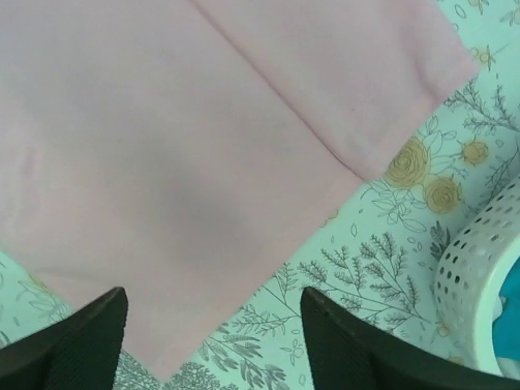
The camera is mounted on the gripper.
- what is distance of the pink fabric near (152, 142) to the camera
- approximately 28.3 centimetres
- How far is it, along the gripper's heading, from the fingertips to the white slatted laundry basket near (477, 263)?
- approximately 7.5 centimetres
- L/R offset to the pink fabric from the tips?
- 4.4 centimetres to the left
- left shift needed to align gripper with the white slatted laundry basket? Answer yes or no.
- no
